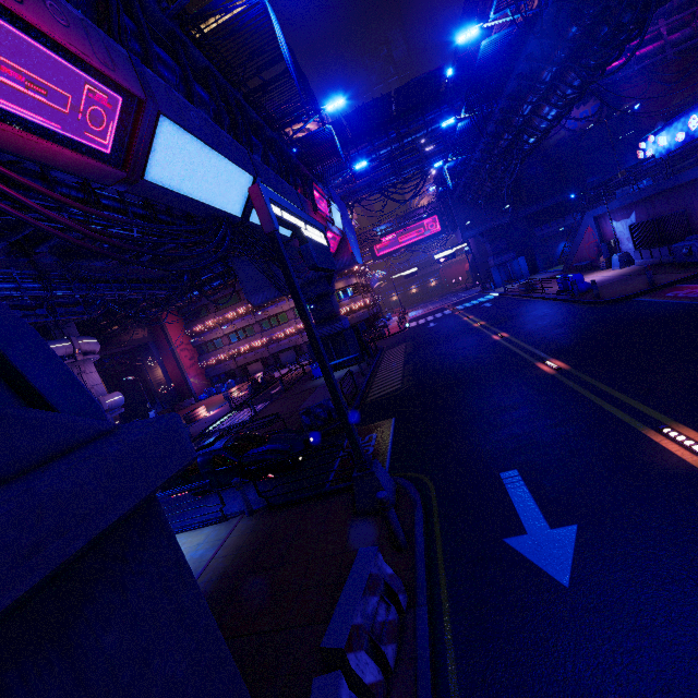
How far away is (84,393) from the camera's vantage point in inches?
208

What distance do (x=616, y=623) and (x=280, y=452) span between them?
8721mm

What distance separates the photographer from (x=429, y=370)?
712 inches

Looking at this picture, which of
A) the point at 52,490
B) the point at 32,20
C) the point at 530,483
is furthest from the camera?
the point at 530,483

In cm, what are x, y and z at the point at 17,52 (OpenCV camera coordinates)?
(-455, -407, 479)

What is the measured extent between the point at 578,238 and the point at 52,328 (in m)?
42.2

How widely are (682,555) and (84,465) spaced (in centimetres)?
659

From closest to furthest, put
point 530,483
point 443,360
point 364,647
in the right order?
point 364,647, point 530,483, point 443,360

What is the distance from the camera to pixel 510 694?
3.71 metres

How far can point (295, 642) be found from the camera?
5070 mm

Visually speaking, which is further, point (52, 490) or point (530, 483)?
point (530, 483)

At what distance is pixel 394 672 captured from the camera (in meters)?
4.17

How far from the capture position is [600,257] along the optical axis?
2730 cm

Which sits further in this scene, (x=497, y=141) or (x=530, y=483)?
(x=497, y=141)

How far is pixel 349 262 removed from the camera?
2705cm

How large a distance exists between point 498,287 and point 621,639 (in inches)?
1742

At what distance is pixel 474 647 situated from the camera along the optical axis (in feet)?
14.1

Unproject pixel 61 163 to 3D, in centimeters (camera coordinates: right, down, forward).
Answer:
(-498, -322, 604)

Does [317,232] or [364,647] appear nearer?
[364,647]

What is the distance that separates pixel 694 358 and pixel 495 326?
44.2ft

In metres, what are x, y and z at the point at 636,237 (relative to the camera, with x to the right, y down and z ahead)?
(18.94, -7.37, 23.00)

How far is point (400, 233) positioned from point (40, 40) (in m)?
62.1

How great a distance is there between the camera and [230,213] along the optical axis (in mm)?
11117
